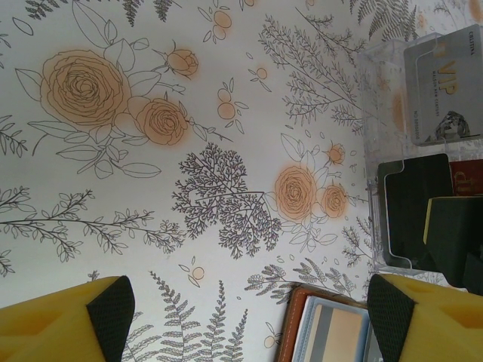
If the camera pans steadily, which direction, right or left, keeps the red VIP card at <466, 173> in view the longest? -> right
Is a small rightward camera yaw a good way to centre the red VIP card at <466, 173>? -> yes
To push the grey card at <443, 65> off the farther of the photo's left and right edges, which side of it do I poke, right or left? -> right
Which side of the grey card at <443, 65> is its far side from the gripper, right or left, as the camera sees it? -> right
